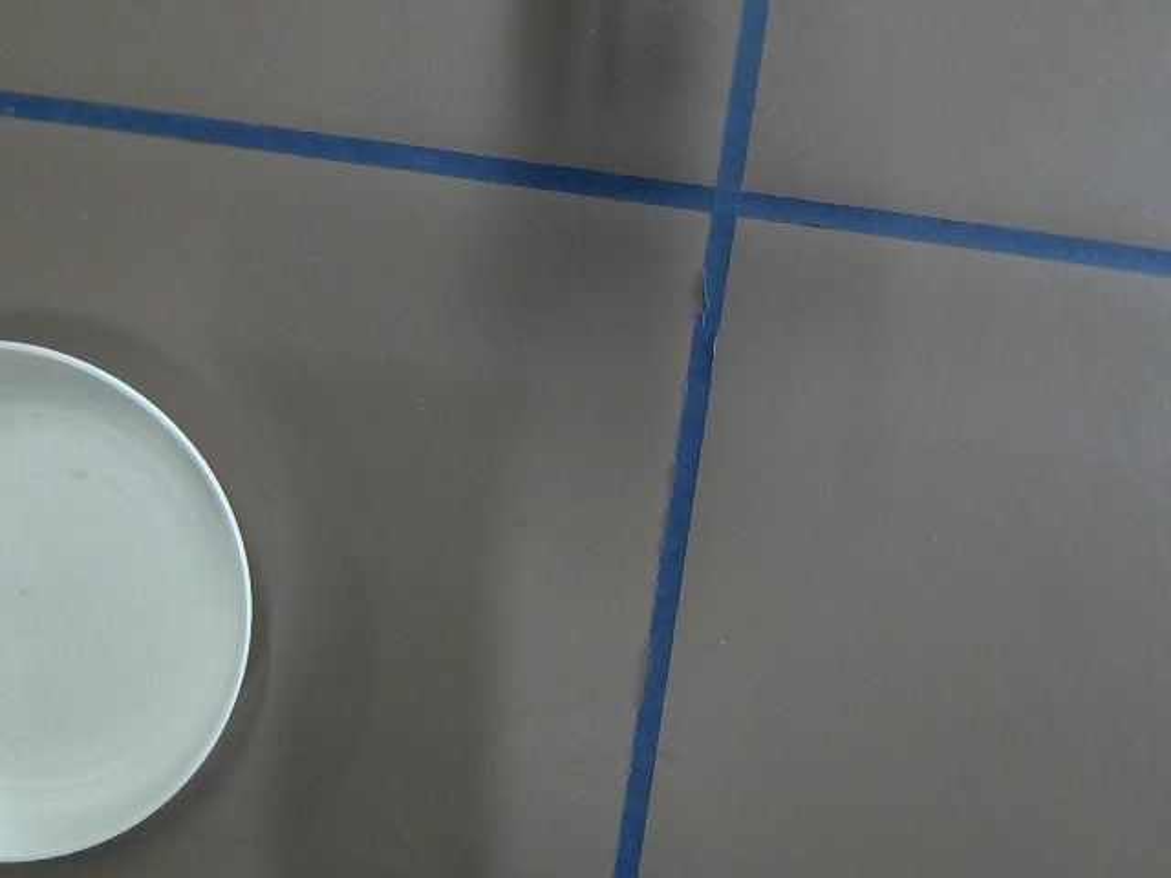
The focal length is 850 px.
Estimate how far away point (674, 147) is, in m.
0.335
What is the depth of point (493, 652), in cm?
34.9
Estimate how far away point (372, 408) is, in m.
0.343
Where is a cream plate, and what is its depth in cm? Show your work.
Location: (92, 606)
Edges: (126, 385), (126, 831)
Size in the image = 831 - 385 = 446 px
Physical size ~ 18.0 cm
Distance = focal length * physical size / size in the image = 850 * 18.0 / 446 = 34.3 cm
